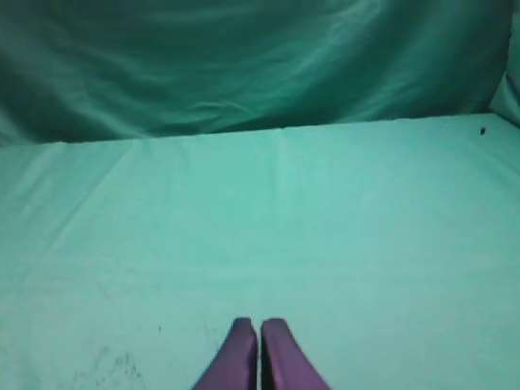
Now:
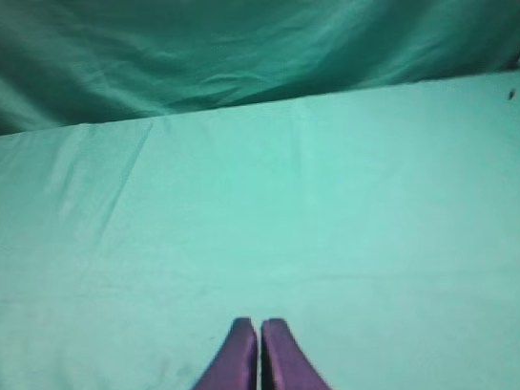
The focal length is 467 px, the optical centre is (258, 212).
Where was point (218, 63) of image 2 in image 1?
[201, 91]
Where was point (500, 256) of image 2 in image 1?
[472, 261]
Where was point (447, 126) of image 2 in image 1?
[421, 153]
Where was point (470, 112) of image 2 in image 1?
[444, 143]
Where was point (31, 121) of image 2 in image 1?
[8, 138]
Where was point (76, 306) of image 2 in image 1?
[17, 297]
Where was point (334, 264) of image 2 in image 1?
[299, 264]
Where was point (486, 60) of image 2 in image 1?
[460, 103]
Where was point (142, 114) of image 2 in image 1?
[123, 137]
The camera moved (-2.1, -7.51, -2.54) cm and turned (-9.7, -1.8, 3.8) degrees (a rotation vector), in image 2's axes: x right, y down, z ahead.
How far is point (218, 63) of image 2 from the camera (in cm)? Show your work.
In image 1: (201, 91)
Lens distortion: small
Without the rotation = (201, 91) rotated by (9.7, 1.8, -3.8) degrees = (202, 6)
Shift in y = 6 − 63 = -57 px
Pixels from centre = 6 − 212 = -206 px
Depth = (focal length × move down − pixels from centre × move ahead) ÷ shift = (467 × (-7.51) − (-206) × (-2.54)) ÷ (-57) = (-3507.17 − 523.24) ÷ (-57) = -4030.41 ÷ (-57) = 70.7 cm
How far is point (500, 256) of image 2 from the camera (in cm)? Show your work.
In image 1: (472, 261)
Lens distortion: small
Without the rotation = (472, 261) rotated by (9.7, 1.8, -3.8) degrees = (490, 167)
Shift in y = 167 − 256 = -89 px
Pixels from centre = 167 − 212 = -45 px
Depth = (focal length × move down − pixels from centre × move ahead) ÷ shift = (467 × (-7.51) − (-45) × (-2.54)) ÷ (-89) = (-3507.17 − 114.3) ÷ (-89) = -3621.47 ÷ (-89) = 40.7 cm
